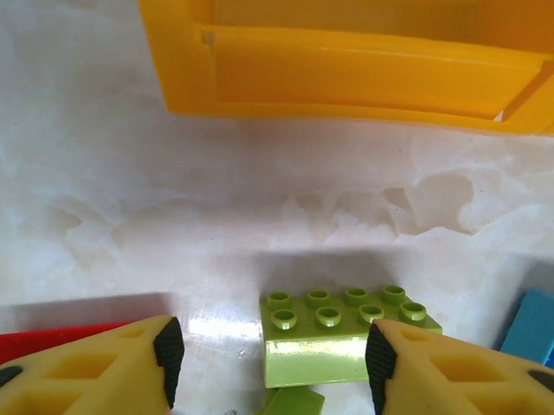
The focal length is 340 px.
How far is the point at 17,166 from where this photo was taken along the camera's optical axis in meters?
0.126

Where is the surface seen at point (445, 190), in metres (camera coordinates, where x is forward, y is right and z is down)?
(0.144, 0.074, -0.008)

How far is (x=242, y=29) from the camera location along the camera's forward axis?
8.2 cm

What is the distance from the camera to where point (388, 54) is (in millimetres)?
88

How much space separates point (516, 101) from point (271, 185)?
84 mm

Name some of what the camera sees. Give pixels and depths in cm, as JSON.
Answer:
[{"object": "lime eight-stud brick", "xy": [346, 333], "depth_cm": 11.9}, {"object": "blue brick", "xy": [530, 328], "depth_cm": 14.5}, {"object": "red brick", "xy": [52, 339], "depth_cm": 12.7}]

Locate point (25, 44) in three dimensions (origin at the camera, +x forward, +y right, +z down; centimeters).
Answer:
(11.9, -8.7, -5.9)

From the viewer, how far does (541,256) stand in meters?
0.154

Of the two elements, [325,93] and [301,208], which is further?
[301,208]

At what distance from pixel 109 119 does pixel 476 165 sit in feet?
0.489

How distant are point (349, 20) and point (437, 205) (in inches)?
3.26

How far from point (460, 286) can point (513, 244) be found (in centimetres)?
3.1

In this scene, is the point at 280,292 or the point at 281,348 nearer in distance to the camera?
the point at 281,348

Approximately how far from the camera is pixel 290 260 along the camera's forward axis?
0.469 feet

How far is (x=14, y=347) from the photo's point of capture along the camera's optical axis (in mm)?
125

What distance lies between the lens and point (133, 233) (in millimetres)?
135

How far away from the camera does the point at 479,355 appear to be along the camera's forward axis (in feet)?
0.227

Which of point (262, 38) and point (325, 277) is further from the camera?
point (325, 277)
